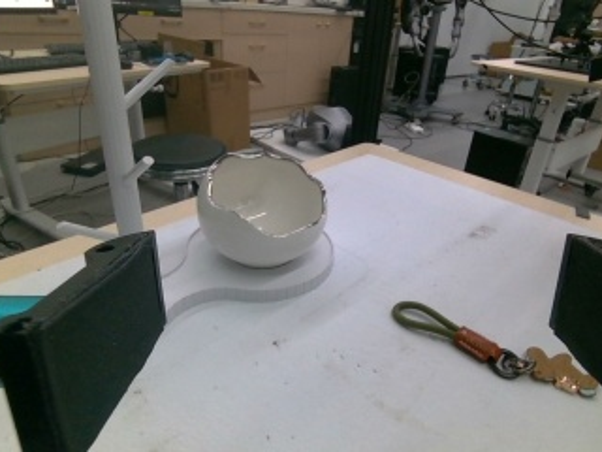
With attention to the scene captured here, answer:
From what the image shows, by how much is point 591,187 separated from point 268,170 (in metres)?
2.673

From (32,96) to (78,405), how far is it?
6.465 ft

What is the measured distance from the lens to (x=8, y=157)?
1.623 m

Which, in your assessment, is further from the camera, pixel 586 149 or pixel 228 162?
pixel 586 149

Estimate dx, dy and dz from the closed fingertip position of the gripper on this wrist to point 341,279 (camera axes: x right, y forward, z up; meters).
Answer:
(0.031, 0.338, -0.052)

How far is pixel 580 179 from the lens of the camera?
2444mm

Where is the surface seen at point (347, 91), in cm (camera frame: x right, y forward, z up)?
(38.1, 335.3, 110.9)

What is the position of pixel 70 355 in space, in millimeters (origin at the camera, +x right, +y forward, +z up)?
(-35, 62, -19)

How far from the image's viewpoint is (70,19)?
205.0cm

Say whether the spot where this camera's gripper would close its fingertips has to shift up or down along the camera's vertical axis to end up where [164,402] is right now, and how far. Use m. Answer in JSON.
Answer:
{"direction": "down", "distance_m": 0.124}

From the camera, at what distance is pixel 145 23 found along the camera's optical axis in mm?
2451

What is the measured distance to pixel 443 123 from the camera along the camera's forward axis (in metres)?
3.691

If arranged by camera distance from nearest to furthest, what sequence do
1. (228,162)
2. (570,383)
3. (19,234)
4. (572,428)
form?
(572,428), (570,383), (228,162), (19,234)

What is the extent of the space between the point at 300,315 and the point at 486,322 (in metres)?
0.186

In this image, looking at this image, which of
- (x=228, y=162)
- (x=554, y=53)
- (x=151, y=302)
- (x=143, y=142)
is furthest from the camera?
(x=554, y=53)

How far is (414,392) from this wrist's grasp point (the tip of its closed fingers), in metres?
0.257

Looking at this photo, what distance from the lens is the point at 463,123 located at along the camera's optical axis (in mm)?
3608

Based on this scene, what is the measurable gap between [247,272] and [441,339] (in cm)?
20.3

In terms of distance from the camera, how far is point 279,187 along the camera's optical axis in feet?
1.551

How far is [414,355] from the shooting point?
1.175ft

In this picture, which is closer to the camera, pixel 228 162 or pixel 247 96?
pixel 228 162

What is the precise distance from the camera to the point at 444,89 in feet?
14.565

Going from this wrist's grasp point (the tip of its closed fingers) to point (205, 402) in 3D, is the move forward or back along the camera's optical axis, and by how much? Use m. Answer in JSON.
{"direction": "forward", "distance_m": 0.196}

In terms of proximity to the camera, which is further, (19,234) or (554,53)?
(554,53)

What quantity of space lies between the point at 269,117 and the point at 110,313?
11.233 ft

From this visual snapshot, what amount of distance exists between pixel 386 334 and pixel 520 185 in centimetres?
205.1

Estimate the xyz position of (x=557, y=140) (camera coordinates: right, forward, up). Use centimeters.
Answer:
(128.3, 198.1, 42.8)
